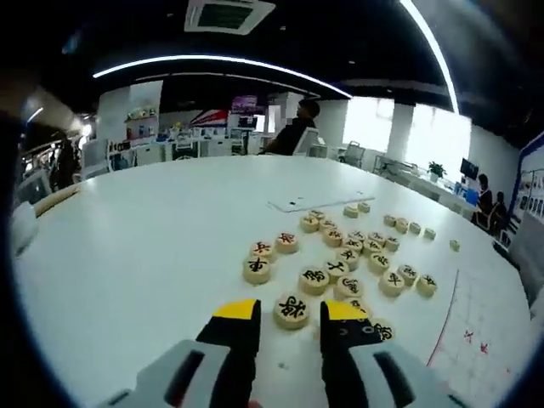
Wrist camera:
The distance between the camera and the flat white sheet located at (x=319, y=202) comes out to 34.6 cm.
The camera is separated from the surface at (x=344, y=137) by 504.7 cm.
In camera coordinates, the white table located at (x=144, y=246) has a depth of 16.3 cm.
